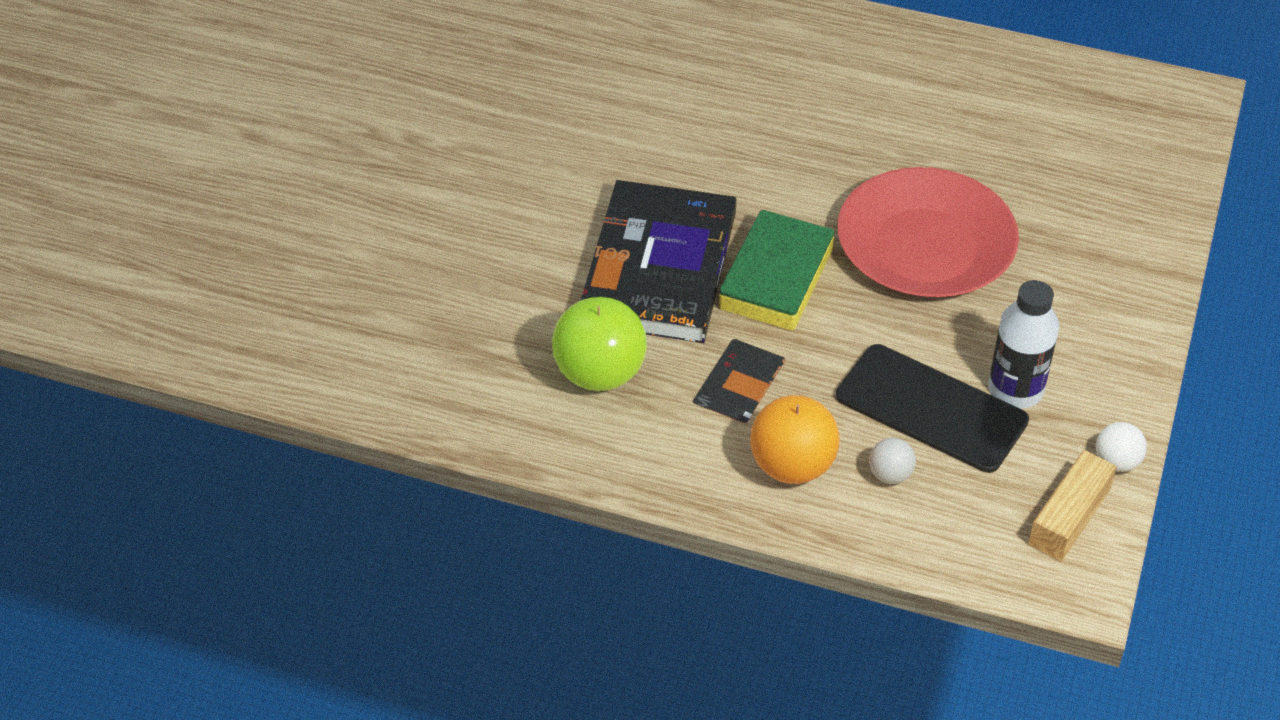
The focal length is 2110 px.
The depth at the bottle at column 1025, row 346 is 1.82 m.
The depth at the plate at column 928, row 231 is 2.02 m.
The depth at the point at column 1047, row 540 is 1.76 m.
The depth at the ball at column 892, row 460 is 1.80 m.
The depth at the sponge at column 776, row 269 is 1.95 m.
The depth at the point at column 102, row 131 is 2.11 m.
Measured point to point, the bottle at column 1025, row 346 and the ball at column 892, row 460 are 0.15 m apart.
